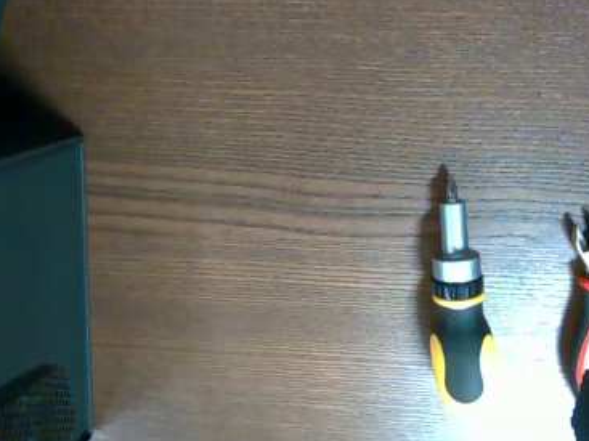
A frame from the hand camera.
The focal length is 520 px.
[request] How far forward, along the gripper's axis, is the yellow-and-black screwdriver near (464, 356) from the tips of the jaws?
[reply] 0.119 meters
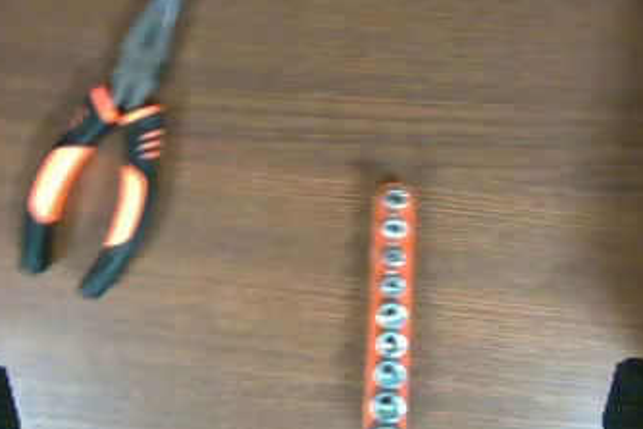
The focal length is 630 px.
[request] How far forward, along the gripper's axis, is the orange socket rail near (393, 239) from the tips of the jaws?
[reply] 0.164 meters
